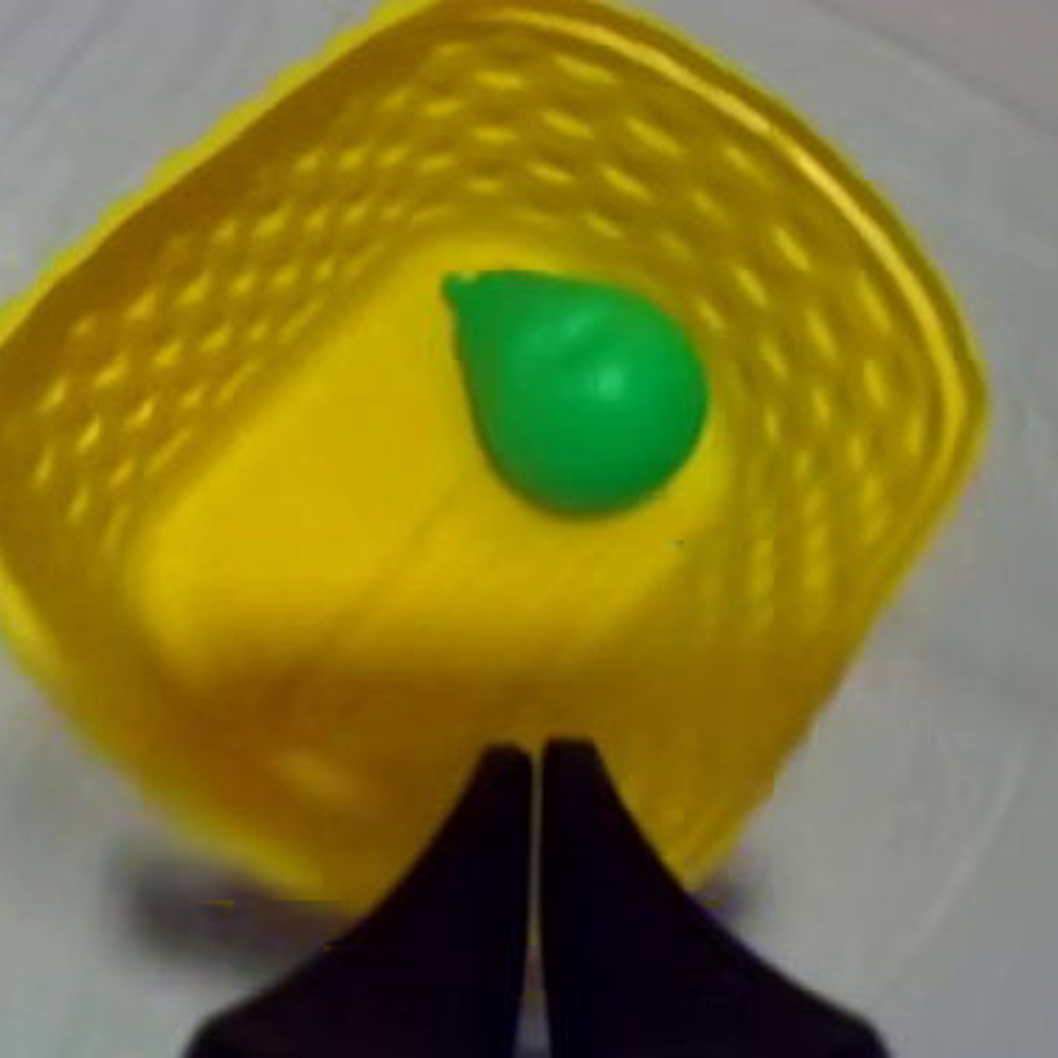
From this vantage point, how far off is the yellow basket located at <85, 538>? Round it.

It's 26 cm away.

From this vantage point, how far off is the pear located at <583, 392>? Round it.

It's 28 cm away.

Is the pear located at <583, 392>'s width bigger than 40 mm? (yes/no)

yes

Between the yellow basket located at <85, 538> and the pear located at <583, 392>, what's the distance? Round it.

It comes to 13 cm.

